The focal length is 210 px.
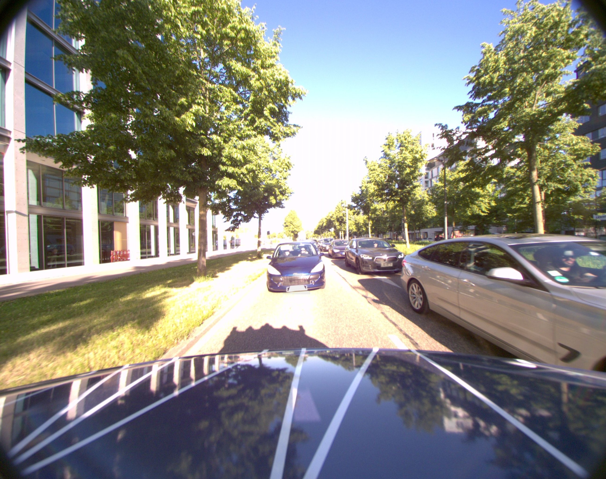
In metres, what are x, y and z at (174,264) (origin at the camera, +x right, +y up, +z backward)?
(-9.71, -1.69, -15.95)

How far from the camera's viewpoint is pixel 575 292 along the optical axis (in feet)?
8.15

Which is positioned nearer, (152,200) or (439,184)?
(152,200)

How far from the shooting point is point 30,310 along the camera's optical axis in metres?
5.38

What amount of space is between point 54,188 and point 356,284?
22834 mm

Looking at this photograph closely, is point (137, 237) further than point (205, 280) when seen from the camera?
Yes

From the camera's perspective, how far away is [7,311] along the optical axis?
5.71 meters

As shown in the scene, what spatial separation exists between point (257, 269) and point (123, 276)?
6628mm

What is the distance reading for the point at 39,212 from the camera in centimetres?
1311

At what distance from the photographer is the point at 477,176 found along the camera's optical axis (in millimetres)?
10163

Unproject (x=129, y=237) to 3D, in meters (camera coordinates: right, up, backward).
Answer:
(-18.03, 0.40, -21.93)

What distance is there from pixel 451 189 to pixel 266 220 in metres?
23.5

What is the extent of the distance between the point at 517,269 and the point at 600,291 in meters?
1.09

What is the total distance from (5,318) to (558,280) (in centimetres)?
1052

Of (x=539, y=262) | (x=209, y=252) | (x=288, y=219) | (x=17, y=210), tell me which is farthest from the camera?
(x=288, y=219)

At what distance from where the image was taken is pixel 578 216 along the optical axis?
26140 mm

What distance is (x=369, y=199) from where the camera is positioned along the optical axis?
84.2ft

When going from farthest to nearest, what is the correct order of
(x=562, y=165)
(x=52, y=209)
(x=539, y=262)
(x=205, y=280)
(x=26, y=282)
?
(x=562, y=165) → (x=52, y=209) → (x=26, y=282) → (x=205, y=280) → (x=539, y=262)

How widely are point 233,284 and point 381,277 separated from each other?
18.7 ft

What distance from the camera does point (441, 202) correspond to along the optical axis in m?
28.1

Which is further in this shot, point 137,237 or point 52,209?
point 137,237

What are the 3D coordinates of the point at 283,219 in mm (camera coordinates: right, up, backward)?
(-5549, 5892, -56704)

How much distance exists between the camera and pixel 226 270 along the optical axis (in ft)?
38.6
